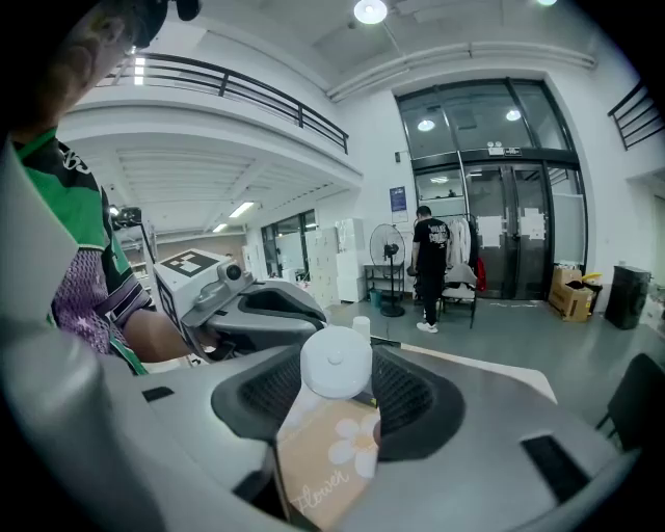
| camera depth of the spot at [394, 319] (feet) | 7.6 |
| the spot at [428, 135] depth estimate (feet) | 7.5 |
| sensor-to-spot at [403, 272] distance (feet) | 9.4 |
